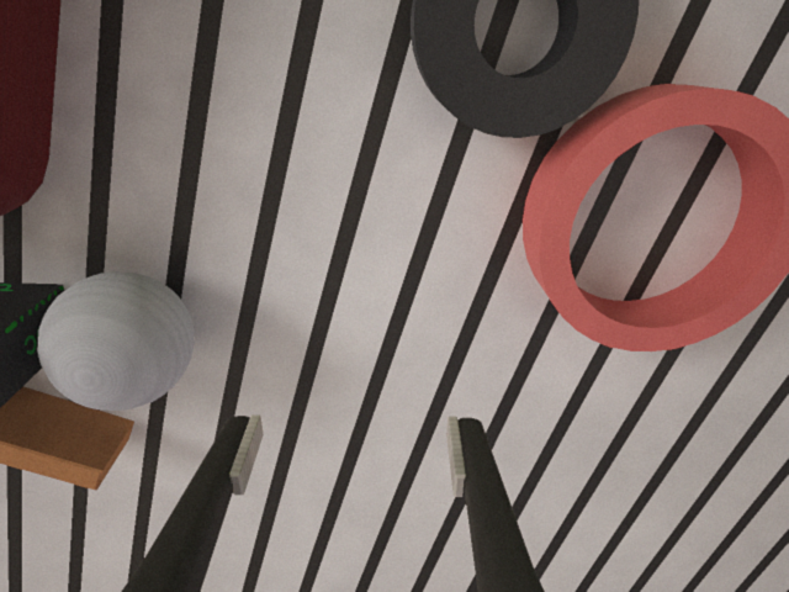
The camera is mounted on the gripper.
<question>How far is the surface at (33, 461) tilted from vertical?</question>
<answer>around 90°</answer>
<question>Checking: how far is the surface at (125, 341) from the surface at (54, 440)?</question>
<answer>around 3.2 inches</answer>
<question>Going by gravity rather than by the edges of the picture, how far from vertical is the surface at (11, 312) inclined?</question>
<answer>around 0°</answer>
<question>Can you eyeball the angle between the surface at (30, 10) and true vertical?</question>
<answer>around 0°</answer>
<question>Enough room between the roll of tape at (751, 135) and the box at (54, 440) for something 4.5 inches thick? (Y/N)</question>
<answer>Y</answer>
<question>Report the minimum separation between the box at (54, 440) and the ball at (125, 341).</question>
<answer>around 1.3 inches</answer>
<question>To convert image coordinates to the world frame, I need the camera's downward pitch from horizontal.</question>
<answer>around 64°</answer>
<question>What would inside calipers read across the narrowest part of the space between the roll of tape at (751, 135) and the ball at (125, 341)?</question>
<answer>around 5.2 inches</answer>
